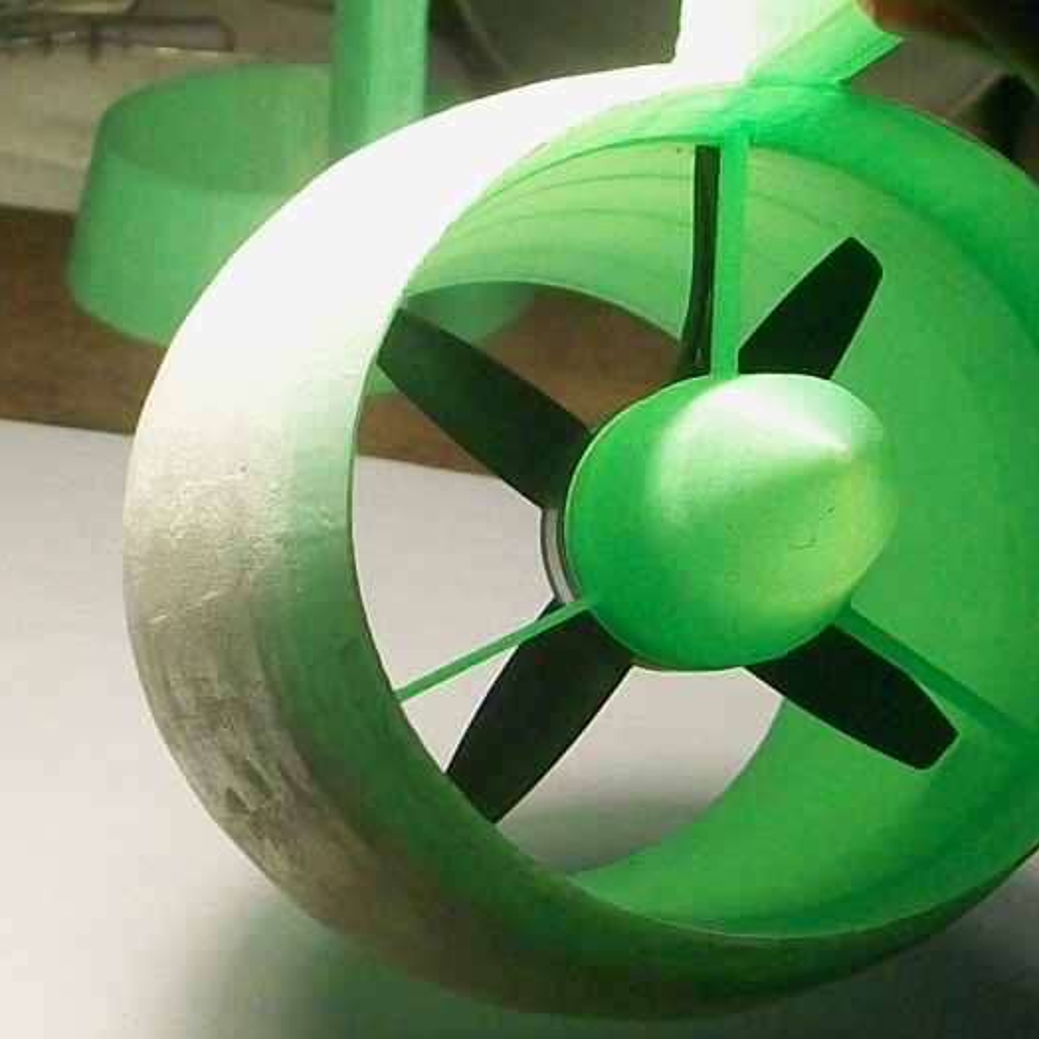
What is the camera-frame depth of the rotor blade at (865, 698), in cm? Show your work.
Opposite edges: (789, 652), (943, 756)
True size parallel to the image plane ~ 2.3 cm
Size in the image = sqrt((943 - 789)**2 + (756 - 652)**2) = 186 px
Focal length ~ 1460 px
Distance = focal length * true size / size in the image = 1460 * 2.3 / 186 = 18.1 cm
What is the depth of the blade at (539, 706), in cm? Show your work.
Opposite edges: (600, 626), (464, 796)
True size parallel to the image plane ~ 2.4 cm
Size in the image = sqrt((600 - 464)**2 + (796 - 626)**2) = 218 px
Distance = focal length * true size / size in the image = 1460 * 2.4 / 218 = 16.1 cm
